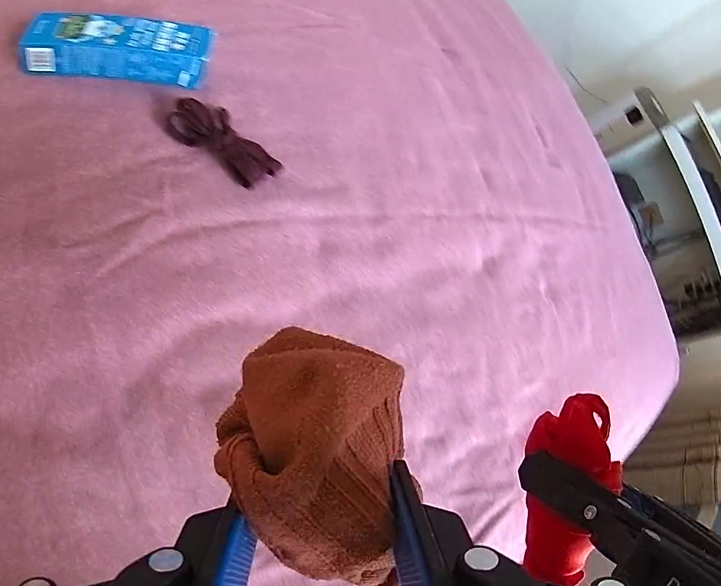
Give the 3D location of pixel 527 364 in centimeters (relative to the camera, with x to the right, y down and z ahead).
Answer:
(18.3, 7.2, 45.8)

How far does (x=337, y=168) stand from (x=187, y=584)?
391mm

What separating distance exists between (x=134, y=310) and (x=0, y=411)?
12.3cm

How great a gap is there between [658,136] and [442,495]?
1340 mm

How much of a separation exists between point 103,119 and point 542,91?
0.711 metres

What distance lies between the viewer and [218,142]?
0.342 metres

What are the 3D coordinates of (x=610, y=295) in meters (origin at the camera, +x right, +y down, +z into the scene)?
(0.377, -0.010, 0.600)

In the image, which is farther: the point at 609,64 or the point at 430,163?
the point at 609,64

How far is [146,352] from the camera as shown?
11.20 inches

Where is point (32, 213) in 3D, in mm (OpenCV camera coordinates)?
(-244, -72, 269)

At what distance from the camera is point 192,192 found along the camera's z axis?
1.104 feet

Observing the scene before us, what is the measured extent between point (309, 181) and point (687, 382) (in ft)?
4.437

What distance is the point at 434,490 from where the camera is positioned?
355mm

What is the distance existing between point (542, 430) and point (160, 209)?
0.302m

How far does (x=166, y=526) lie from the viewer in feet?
0.813

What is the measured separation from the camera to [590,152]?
740mm

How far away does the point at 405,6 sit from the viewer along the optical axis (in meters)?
0.593

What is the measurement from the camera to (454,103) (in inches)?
21.66

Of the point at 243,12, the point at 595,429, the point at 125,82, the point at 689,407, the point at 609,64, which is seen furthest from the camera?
the point at 609,64

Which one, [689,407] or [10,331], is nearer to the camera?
[10,331]

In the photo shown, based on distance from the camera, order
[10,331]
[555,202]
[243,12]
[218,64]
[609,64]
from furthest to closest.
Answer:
[609,64] → [555,202] → [243,12] → [218,64] → [10,331]

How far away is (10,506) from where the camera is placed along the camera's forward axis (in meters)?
0.201
